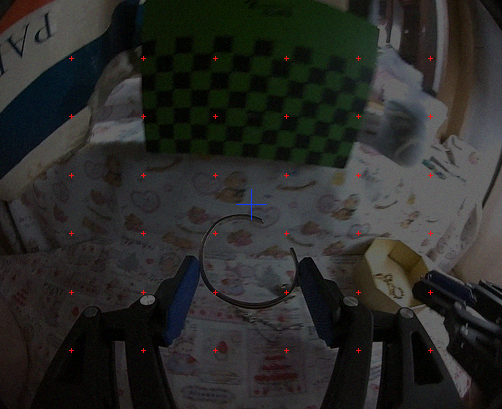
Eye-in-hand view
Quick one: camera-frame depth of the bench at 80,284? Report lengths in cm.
17.4
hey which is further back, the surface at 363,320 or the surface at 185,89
surface at 185,89
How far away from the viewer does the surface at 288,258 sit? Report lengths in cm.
25.8
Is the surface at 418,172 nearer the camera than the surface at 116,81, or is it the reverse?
surface at 116,81
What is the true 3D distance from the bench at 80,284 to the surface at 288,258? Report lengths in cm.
27.4
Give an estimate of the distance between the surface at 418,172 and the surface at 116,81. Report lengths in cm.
34.5
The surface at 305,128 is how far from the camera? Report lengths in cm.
14.4
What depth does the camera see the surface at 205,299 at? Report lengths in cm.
19.6
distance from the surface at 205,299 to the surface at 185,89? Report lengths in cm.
19.3
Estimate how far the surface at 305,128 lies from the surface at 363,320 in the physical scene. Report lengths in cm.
13.1
